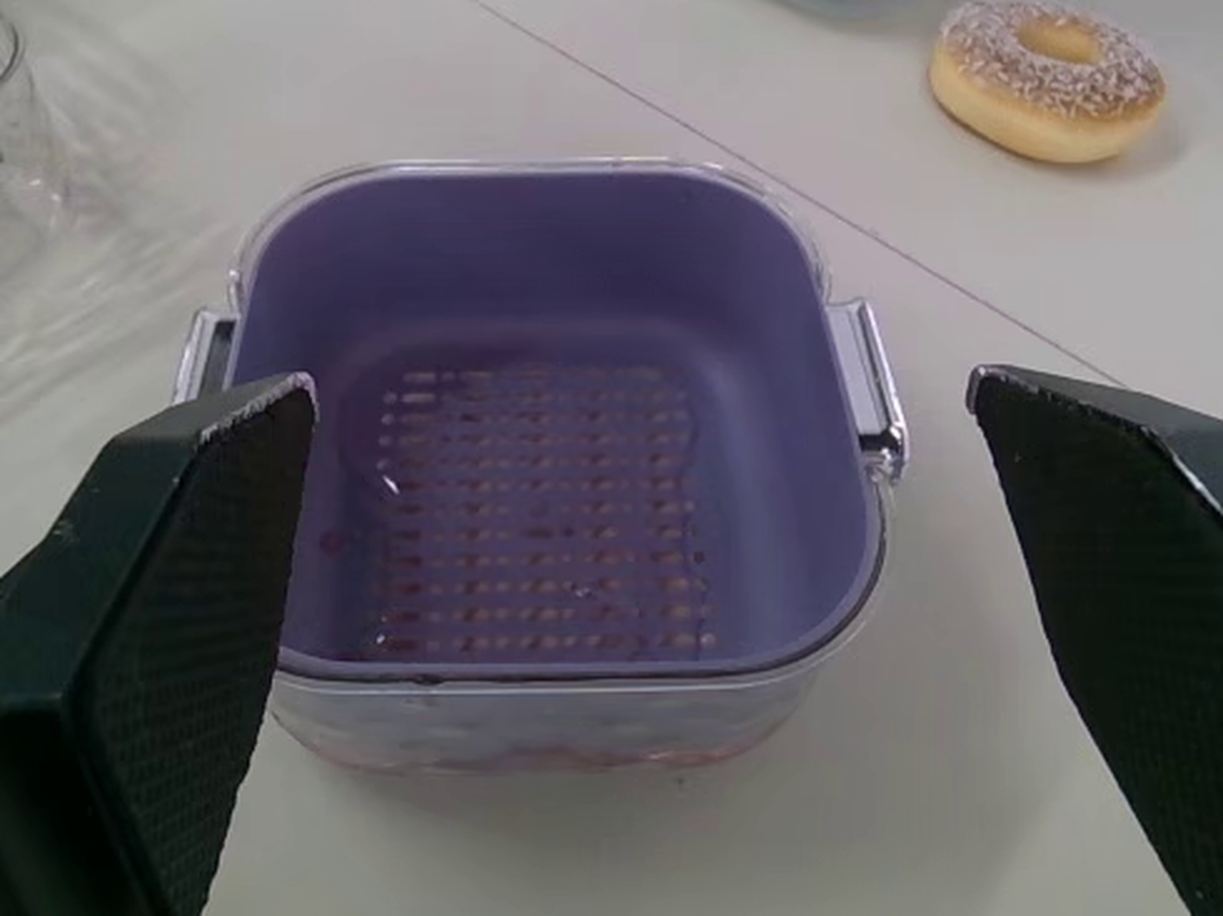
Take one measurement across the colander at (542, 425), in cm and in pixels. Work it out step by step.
Actual size ≈ 14.9 cm
Edge pixels: (537, 165), (550, 761)
Size in pixels = √((550 − 537)² + (761 − 165)²) = 596 px
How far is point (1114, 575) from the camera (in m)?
0.077
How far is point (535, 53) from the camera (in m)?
0.438
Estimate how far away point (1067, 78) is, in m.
0.378
